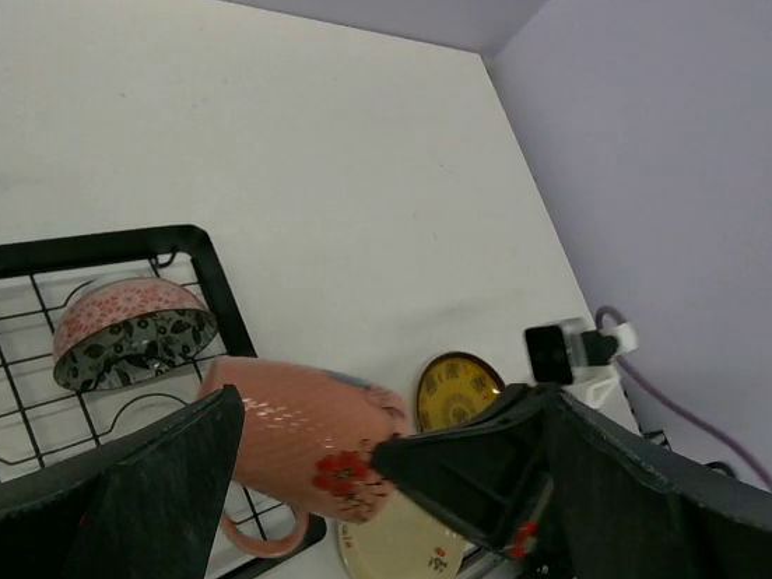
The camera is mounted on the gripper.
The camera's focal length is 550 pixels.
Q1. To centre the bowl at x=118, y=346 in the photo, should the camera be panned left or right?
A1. left

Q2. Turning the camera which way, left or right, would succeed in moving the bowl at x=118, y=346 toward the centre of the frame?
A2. left

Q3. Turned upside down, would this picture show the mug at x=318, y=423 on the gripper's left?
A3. no

